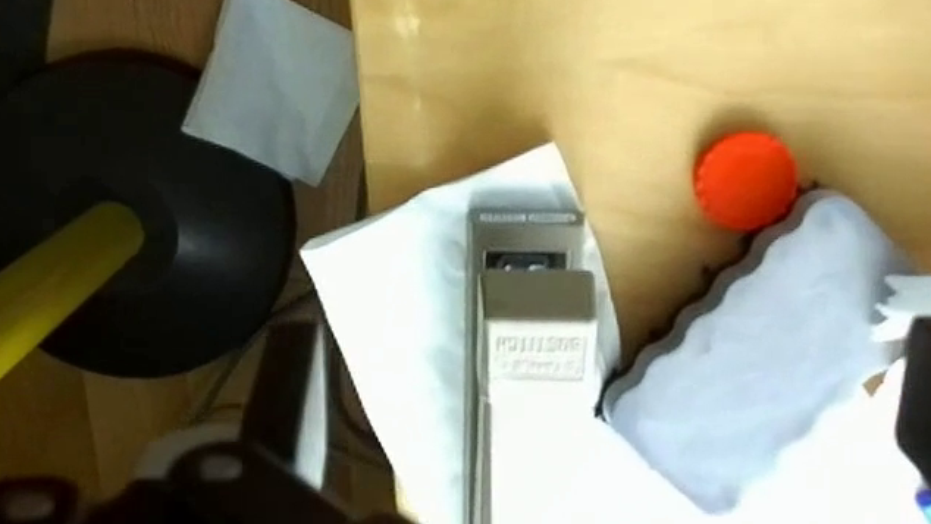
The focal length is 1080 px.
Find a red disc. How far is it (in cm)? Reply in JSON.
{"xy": [749, 169], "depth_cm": 33.7}
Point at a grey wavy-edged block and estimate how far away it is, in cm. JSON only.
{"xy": [768, 353], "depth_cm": 33.5}
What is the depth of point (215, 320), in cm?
112.0
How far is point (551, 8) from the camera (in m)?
0.334
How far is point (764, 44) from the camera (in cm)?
33.4
